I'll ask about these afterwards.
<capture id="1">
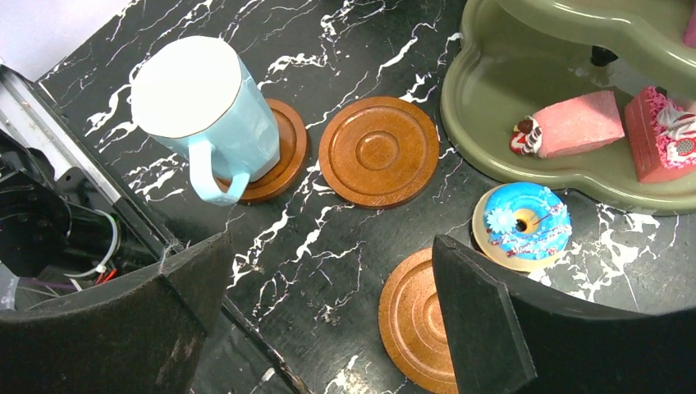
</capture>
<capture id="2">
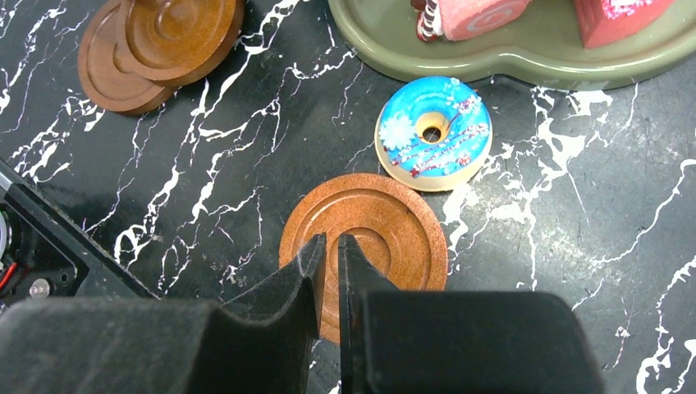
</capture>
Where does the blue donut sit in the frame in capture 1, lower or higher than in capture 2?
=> lower
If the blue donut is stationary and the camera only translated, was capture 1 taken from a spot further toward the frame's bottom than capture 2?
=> no
